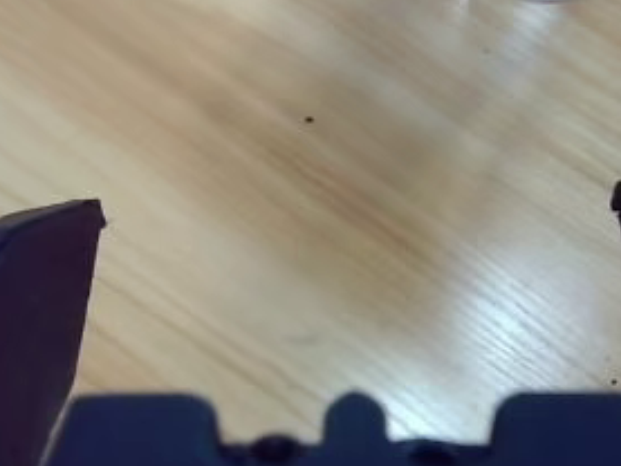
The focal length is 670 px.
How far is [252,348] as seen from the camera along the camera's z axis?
282 millimetres

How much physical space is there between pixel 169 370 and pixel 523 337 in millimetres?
149

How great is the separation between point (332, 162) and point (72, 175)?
11.2 centimetres

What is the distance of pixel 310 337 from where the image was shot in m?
0.277

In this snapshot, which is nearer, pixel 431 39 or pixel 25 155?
pixel 431 39

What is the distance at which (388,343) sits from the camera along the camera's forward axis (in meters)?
0.271

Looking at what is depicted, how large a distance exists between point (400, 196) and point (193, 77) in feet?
0.323

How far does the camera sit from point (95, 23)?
28.6cm

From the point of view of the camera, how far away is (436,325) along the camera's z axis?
0.268 meters

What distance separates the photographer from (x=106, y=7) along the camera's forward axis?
28.5 centimetres

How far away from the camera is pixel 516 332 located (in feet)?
0.860

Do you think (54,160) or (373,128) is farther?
(54,160)

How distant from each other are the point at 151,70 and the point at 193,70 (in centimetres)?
1.8

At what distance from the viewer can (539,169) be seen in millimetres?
257

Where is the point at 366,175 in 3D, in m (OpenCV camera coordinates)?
(0.023, -0.023, 0.269)

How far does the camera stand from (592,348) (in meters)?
0.257

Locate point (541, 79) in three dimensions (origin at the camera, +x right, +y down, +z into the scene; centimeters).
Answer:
(9.0, -6.0, 25.5)

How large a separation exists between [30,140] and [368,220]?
0.150 meters

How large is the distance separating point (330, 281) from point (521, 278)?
77mm

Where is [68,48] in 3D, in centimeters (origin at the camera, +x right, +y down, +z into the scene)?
(-10.2, -7.8, 28.9)
